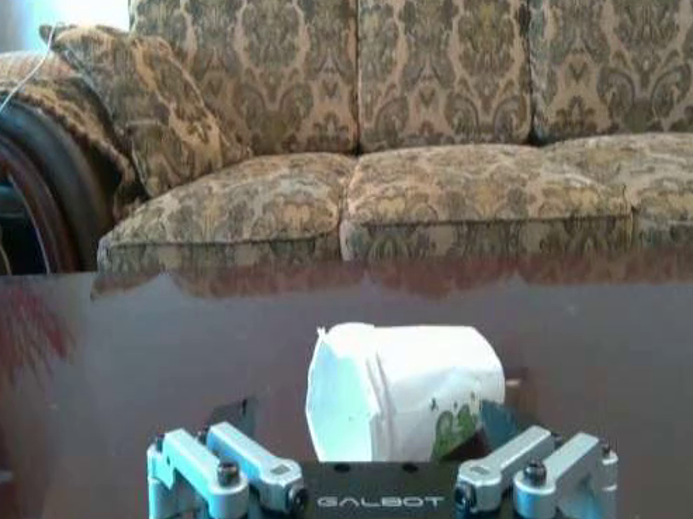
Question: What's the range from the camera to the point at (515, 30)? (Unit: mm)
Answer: The point at (515, 30) sits about 1334 millimeters away.

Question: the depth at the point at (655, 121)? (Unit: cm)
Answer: 127.8 centimeters.

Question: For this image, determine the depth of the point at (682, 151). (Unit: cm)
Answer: About 104.2 centimeters from the camera.

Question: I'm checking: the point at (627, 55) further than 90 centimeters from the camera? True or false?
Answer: True.

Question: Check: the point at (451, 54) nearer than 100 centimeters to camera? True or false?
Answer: False.

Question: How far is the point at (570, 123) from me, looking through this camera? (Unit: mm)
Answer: Roughly 1304 millimeters from the viewpoint.

